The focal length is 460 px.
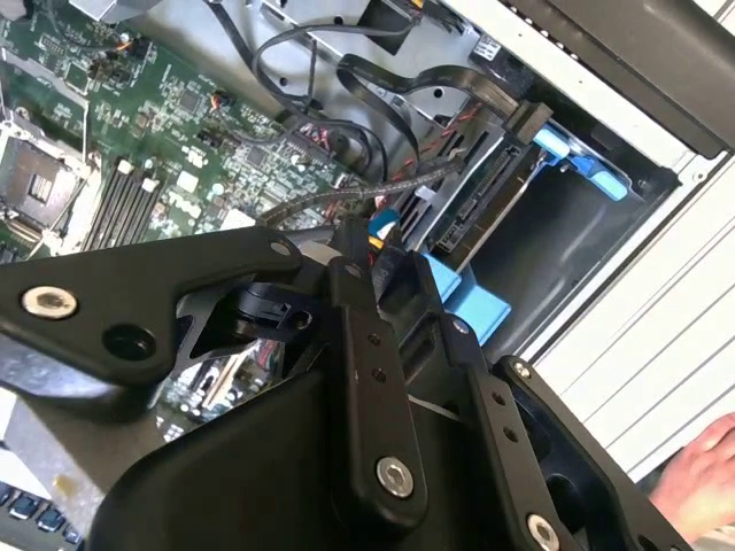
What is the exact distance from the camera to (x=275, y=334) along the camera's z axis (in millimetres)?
113

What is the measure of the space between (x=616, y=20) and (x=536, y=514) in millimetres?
164

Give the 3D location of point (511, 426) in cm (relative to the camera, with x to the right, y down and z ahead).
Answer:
(2.9, 3.0, 9.0)

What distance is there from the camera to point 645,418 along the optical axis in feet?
1.365

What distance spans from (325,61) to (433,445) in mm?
294

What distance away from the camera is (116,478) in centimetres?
6.1

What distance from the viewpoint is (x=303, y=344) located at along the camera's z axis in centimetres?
11.5

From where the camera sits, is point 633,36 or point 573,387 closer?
point 633,36

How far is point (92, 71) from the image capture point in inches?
12.57

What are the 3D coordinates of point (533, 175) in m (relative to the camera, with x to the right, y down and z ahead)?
(0.074, -0.043, 0.200)

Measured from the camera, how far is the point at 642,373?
0.397 m

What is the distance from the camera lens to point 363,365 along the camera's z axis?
85 millimetres

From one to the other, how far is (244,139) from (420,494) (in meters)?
0.305

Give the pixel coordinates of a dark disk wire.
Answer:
(334, 195)

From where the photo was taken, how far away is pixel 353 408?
0.075m

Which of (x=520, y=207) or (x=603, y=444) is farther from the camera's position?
(x=603, y=444)

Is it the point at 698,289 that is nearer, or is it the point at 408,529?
the point at 408,529

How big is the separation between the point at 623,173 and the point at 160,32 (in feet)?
1.021
